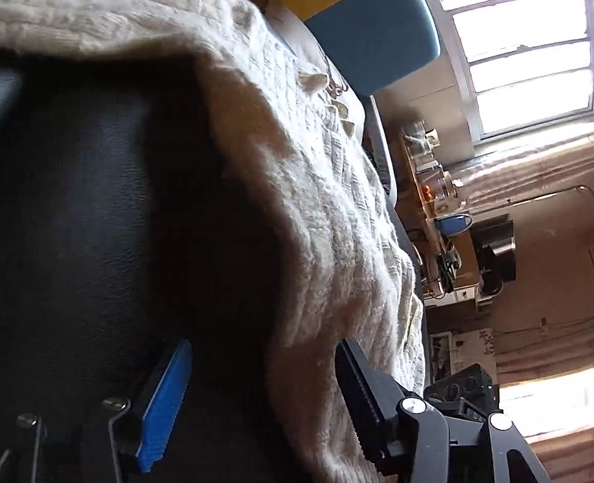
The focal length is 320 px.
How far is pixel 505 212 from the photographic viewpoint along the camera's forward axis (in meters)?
1.990

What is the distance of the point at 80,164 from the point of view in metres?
0.108

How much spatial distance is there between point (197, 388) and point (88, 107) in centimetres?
14.3

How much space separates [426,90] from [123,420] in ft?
5.205

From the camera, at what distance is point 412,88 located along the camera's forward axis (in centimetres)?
127.4

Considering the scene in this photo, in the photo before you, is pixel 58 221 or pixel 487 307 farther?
pixel 487 307

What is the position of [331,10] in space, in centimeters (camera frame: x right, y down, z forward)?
(12.2, -67.6, 74.2)

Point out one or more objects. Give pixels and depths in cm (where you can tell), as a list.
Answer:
- hanging hem [329,421]
- black leather-like cushion [33,217]: 8.6 cm

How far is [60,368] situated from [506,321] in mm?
3212

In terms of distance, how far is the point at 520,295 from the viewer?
2408 mm

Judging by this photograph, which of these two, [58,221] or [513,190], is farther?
[513,190]

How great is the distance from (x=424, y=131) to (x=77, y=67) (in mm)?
1504

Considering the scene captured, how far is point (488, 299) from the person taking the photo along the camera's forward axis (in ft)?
7.617

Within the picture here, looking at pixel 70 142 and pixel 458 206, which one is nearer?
pixel 70 142

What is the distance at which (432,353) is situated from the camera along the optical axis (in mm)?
2477

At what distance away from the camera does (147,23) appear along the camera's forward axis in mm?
126

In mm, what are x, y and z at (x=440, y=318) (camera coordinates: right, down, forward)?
(1340, 685, 2637)

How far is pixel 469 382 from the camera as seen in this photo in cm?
28.7
